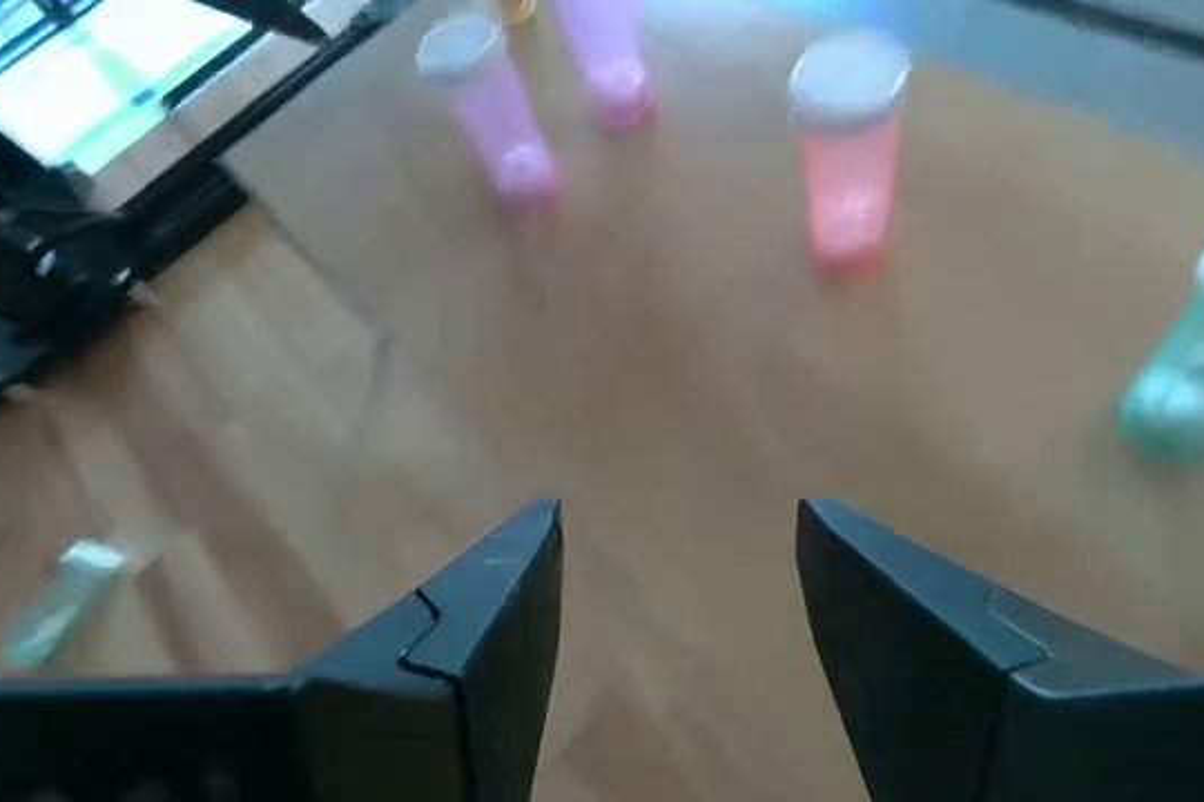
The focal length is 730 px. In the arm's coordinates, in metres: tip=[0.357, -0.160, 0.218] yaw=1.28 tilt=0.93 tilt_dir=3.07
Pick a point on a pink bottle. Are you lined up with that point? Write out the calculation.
Pink bottle: at (462, 56)
Spot straight below the gripper: (761, 640)
Offset right in the image ≈ -0.063 m
Offset up in the image ≈ 0.155 m
Image right, in the arm's axes = (cos(yaw), sin(yaw)) = (cos(1.28), sin(1.28)) = (0.287, 0.958)
Image up, in the arm's axes = (-sin(yaw), cos(yaw)) = (-0.958, 0.287)
Move = offset right × image right + offset up × image up = -0.063 × (0.287, 0.958) + 0.155 × (-0.958, 0.287) = (-0.167, -0.016) m
Goal = tip + move = (0.357, -0.160) + (-0.167, -0.016) = (0.190, -0.176) m
Length of the move = √((-0.167)² + (-0.016)²) = 0.168 m
Lined up (within 0.02 m)? 0.168 ≥ 0.02, so no
